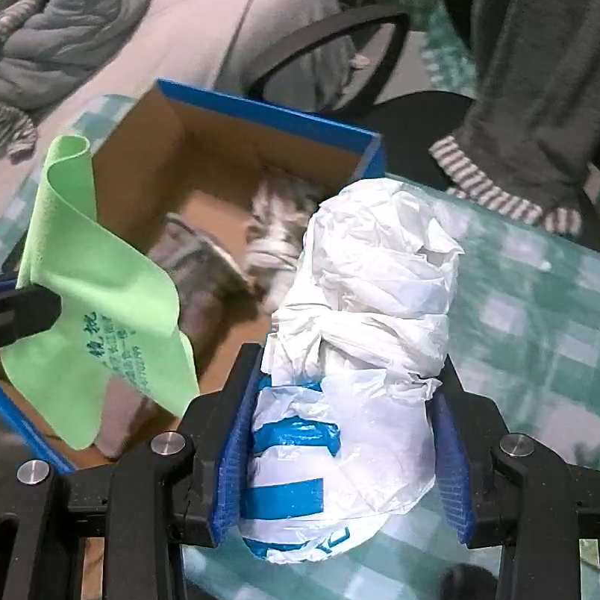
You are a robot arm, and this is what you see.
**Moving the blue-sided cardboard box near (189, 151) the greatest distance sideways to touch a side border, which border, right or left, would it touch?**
right

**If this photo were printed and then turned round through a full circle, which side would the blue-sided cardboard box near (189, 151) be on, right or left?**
left

